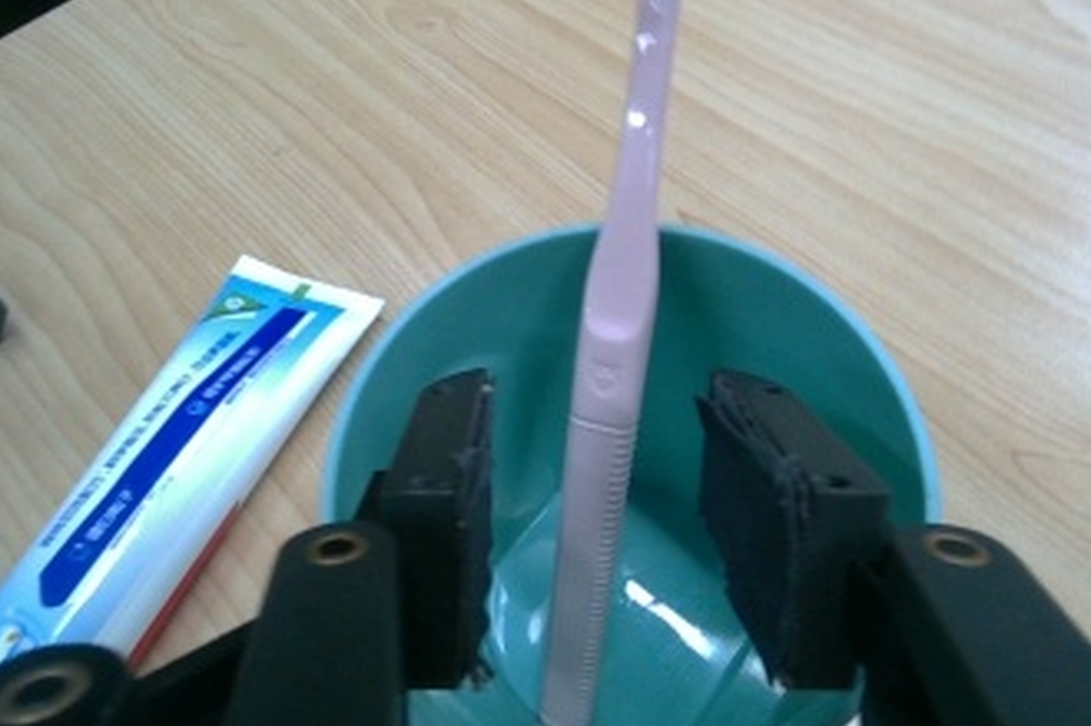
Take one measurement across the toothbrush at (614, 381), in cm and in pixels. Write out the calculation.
Physical span ≈ 1.1 cm
Endpoints: (574, 376), (640, 385)
Span in the image = sqrt((640 - 574)^2 + (385 - 376)^2) = 67 px
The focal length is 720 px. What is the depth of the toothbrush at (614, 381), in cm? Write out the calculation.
Depth = focal length * physical span / span in the image = 720 * 1.1 / 67 = 11.8 cm
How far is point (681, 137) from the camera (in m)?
0.269
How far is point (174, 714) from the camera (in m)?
0.063
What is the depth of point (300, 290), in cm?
24.4
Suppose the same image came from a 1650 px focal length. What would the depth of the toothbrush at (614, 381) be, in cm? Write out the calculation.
Depth = focal length * physical span / span in the image = 1650 * 1.1 / 67 = 27.1 cm
